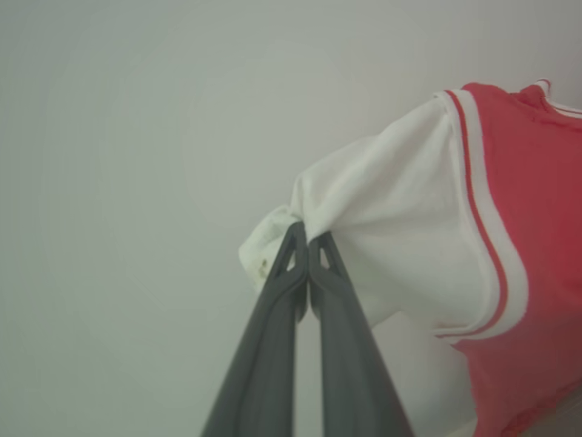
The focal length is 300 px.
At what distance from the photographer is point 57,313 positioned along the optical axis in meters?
0.344

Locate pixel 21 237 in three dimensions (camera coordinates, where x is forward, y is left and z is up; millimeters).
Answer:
(304, 263, -19)

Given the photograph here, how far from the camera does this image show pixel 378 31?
224 millimetres

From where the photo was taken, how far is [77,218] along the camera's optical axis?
295 millimetres

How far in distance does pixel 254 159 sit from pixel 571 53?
0.987 feet

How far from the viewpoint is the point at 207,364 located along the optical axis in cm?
38.1

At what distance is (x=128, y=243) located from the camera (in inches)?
12.09

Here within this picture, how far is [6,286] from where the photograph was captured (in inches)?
12.92

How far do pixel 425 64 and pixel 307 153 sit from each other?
0.415ft

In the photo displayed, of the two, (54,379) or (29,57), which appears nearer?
(29,57)

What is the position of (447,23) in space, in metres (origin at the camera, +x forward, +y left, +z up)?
(0.220, -0.127, 0.159)

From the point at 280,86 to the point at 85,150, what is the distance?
0.178 m

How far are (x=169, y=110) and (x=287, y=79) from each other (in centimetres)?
10.2

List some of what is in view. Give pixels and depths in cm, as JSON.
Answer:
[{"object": "pale wall", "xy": [86, 152], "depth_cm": 26.8}]

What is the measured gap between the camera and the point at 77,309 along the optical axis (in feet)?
1.122

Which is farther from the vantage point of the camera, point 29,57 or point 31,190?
point 31,190

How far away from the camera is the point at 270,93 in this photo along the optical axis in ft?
0.808

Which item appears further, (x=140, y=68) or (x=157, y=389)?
(x=157, y=389)
